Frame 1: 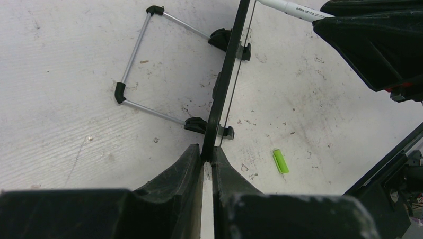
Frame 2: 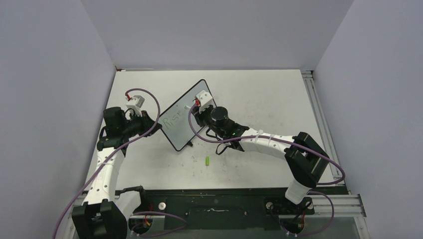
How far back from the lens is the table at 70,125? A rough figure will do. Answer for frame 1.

27 cm

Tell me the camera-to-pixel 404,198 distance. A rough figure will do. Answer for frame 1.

52 cm

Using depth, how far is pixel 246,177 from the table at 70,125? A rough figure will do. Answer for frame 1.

25 cm

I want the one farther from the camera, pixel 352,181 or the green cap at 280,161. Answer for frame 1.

pixel 352,181

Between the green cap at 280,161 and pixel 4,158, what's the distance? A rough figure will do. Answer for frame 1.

36 cm

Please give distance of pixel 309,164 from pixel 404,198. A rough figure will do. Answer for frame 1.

31 cm

